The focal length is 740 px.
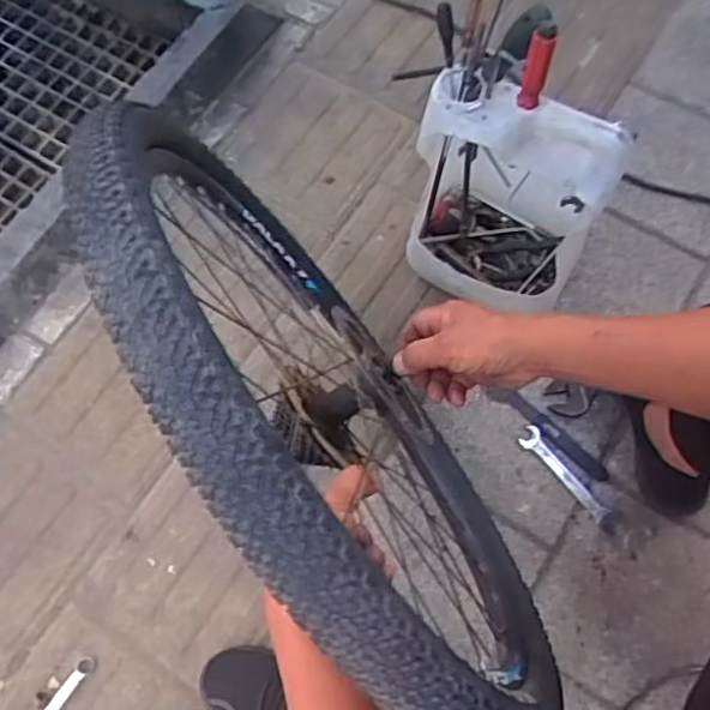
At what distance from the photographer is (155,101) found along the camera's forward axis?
117.8 cm

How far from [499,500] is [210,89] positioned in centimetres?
79.7

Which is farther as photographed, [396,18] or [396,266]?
[396,18]

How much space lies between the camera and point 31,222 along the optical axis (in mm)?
1082

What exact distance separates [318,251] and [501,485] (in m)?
0.437

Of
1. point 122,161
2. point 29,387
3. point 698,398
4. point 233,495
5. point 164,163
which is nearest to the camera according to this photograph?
point 233,495

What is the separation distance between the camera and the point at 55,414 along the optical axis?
1039mm

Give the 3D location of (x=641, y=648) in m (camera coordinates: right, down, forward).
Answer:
(0.352, 0.361, 0.907)

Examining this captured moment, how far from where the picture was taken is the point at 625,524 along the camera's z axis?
3.147 ft

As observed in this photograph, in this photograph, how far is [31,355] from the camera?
1.066 m

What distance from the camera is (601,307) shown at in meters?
1.075

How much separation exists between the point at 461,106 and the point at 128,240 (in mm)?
516

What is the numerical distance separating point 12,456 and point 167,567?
27.4 cm

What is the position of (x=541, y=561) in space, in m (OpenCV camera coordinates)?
(0.240, 0.266, 0.949)

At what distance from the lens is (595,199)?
0.798m

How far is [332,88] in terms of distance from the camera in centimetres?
123.5

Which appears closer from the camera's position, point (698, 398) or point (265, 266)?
point (698, 398)

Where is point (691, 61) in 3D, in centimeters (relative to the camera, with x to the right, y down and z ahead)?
(56.0, -48.8, 122.7)

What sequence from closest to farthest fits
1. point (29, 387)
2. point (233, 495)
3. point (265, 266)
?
1. point (233, 495)
2. point (265, 266)
3. point (29, 387)

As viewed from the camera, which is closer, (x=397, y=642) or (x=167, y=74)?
(x=397, y=642)

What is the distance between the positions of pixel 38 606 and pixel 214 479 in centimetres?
70.5

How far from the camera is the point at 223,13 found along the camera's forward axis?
1.211 meters

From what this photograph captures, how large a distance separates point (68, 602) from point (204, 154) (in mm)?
595
